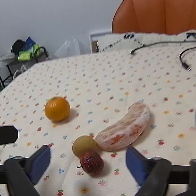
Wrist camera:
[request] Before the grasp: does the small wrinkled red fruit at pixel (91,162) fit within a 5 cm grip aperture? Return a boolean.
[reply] True
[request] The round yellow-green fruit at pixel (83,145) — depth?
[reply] About 20.4 cm
